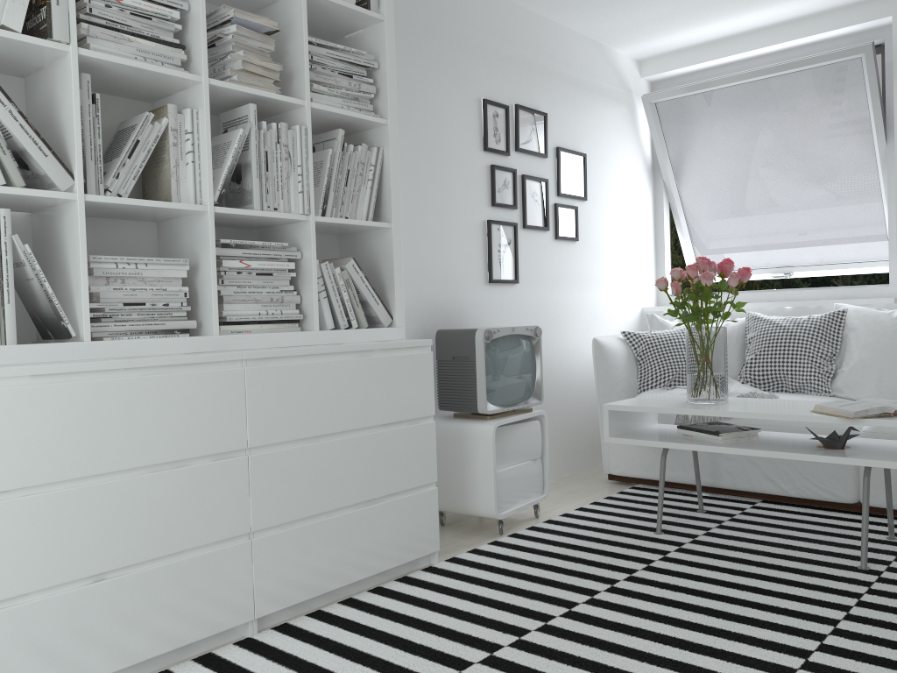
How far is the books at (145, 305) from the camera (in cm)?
222.8
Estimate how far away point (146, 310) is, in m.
2.234
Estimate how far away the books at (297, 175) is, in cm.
260.2
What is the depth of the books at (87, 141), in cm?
212.3
